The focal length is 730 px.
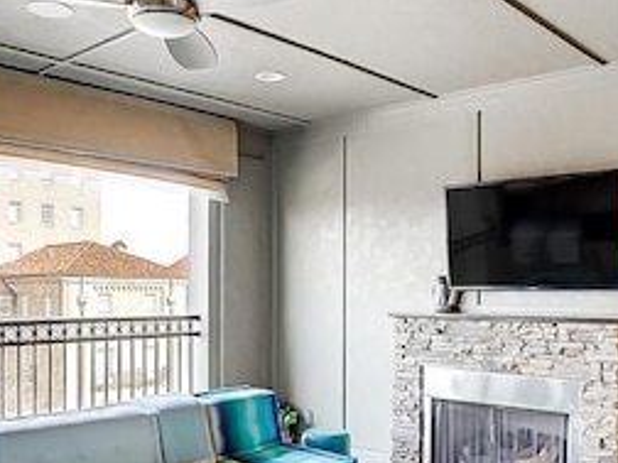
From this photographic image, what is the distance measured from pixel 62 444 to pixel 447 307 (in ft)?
8.10

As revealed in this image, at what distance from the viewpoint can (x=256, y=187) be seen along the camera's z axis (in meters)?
5.85

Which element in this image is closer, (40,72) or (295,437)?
(40,72)

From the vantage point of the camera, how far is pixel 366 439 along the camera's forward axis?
16.8 feet

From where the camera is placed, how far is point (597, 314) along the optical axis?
4.05 meters

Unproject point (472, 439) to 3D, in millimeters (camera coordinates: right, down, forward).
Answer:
(993, 1270, 4302)

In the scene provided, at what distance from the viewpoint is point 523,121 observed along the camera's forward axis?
449 cm

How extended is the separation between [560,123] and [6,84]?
10.4 feet

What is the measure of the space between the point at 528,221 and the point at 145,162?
2483 mm

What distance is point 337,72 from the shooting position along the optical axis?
4.36 meters

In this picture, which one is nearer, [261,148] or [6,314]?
[6,314]

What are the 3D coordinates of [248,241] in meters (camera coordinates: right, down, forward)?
(-0.46, 0.10, 5.76)

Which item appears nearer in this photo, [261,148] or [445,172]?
[445,172]

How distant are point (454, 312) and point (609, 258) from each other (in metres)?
1.01

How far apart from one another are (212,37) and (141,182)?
4.92 ft

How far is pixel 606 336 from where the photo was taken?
3749 mm

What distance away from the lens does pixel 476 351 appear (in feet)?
14.1

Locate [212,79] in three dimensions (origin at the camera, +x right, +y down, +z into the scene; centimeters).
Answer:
(-57, -89, 457)

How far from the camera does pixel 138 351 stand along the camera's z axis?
5.28 metres

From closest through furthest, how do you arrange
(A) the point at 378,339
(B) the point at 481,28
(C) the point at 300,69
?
(B) the point at 481,28 → (C) the point at 300,69 → (A) the point at 378,339

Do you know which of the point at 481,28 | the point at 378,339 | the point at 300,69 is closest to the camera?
the point at 481,28

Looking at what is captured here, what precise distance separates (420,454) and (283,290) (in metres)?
1.87

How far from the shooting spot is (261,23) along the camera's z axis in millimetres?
3603
